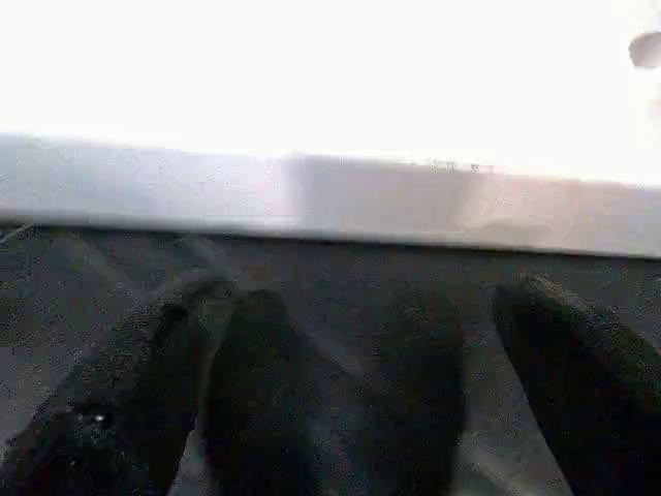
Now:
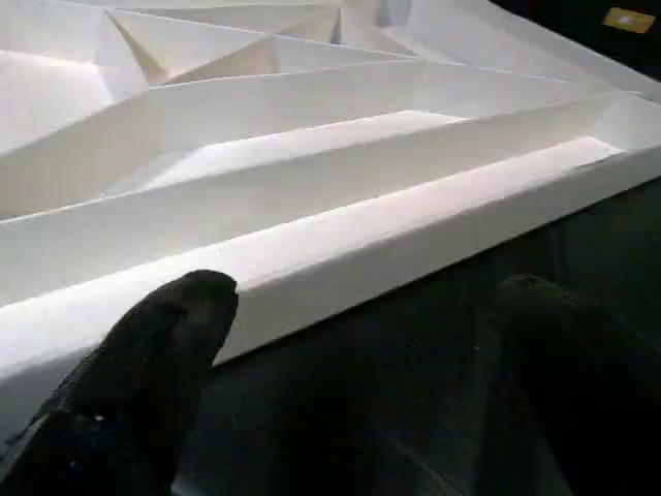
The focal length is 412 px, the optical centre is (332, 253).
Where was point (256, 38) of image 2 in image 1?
out of view
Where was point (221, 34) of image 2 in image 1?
out of view
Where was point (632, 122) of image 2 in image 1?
out of view
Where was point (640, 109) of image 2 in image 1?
out of view
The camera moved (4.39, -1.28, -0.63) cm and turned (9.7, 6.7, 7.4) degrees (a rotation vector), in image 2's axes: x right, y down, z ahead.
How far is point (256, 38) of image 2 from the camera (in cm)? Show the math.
In image 1: out of view, so can't triangulate
Estimated depth ≈ 27.2 cm
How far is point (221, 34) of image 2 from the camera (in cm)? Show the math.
In image 1: out of view, so can't triangulate
Estimated depth ≈ 27.0 cm
